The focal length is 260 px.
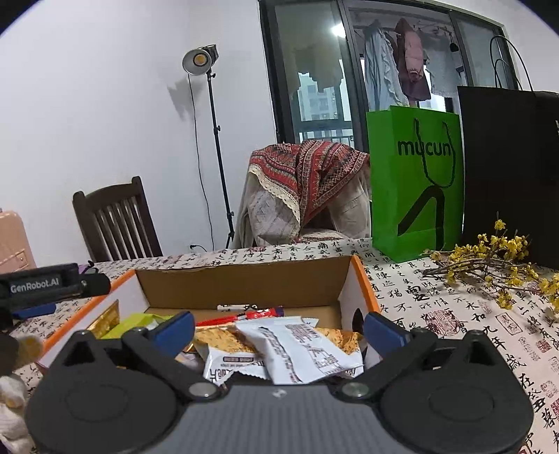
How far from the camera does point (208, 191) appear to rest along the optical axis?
1.667m

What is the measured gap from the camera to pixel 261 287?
0.339 metres

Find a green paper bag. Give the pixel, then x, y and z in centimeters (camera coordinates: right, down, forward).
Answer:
(416, 182), at (22.7, -11.7, 38.0)

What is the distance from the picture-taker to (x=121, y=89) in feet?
2.866

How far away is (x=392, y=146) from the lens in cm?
36.3

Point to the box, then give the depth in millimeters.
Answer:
[245,279], 338 millimeters

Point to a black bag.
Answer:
(507, 175)

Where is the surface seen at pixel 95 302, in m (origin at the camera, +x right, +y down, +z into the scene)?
(-0.238, 0.065, 0.269)

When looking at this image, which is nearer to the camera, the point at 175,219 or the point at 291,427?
the point at 291,427

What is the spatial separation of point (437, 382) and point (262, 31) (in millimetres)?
2147

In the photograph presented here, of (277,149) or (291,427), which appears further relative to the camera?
(277,149)

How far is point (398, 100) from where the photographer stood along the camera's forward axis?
1907 millimetres

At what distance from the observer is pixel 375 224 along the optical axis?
48.2 cm

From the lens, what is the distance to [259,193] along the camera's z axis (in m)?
1.057

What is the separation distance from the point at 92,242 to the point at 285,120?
1.488 meters

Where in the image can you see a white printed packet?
[304, 353]

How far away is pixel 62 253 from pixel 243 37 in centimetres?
177.4

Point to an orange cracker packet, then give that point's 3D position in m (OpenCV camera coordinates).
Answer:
(224, 344), at (-0.039, 0.065, 0.173)

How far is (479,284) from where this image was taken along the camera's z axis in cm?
30.9

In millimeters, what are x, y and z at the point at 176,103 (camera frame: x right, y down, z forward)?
(-683, -983, 1415)

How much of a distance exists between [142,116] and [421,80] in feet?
9.601

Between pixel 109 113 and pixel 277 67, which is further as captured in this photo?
pixel 277 67
